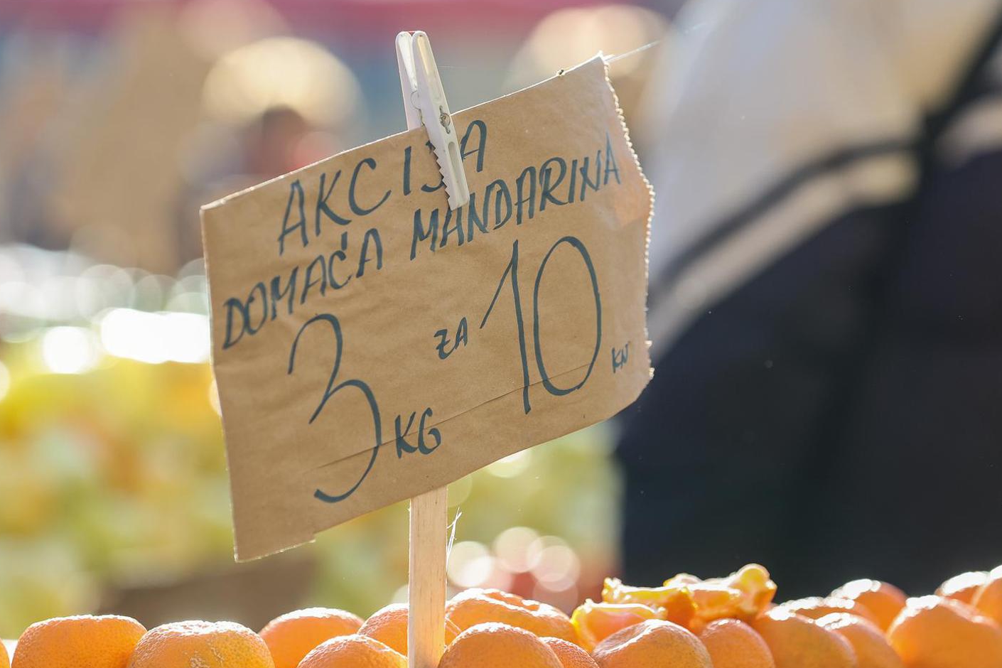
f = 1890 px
How long is the white clothespin at (x=432, y=111) in actual size? (in centimeters) Just the number. 7.4
How much length does the cardboard price sign at (x=426, y=308) have? (in centimeters) Just the number. 20.5
Compute the depth of the cardboard price sign at (x=426, y=308) in camera coordinates. (in centimeters) Just the number. 77.2
